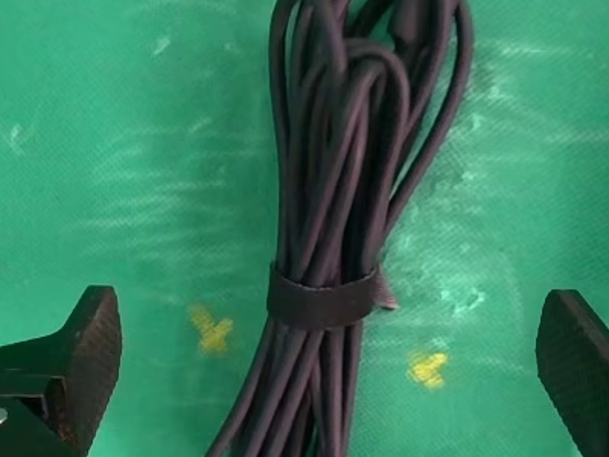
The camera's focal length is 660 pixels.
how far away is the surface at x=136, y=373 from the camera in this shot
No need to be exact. roughly 8 inches
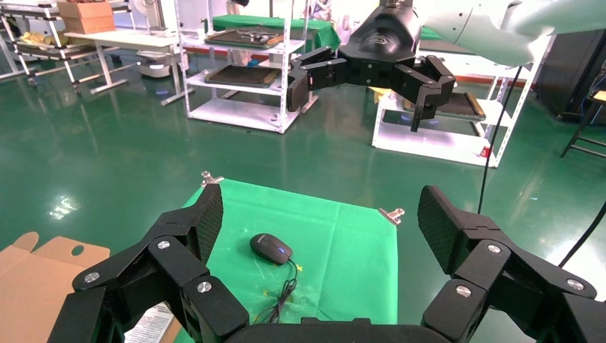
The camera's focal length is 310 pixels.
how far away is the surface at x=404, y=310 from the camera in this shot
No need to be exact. roughly 55 inches
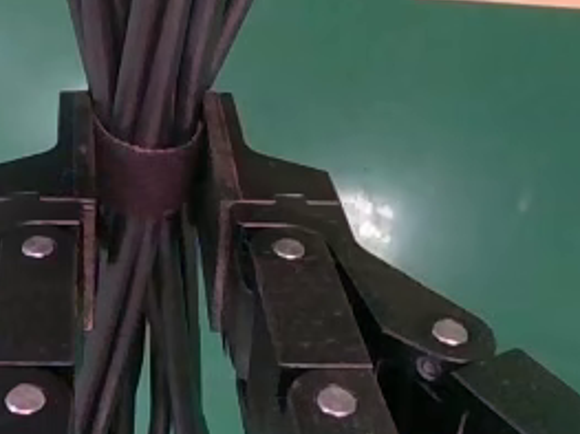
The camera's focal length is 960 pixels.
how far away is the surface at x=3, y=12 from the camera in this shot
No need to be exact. roughly 32 inches
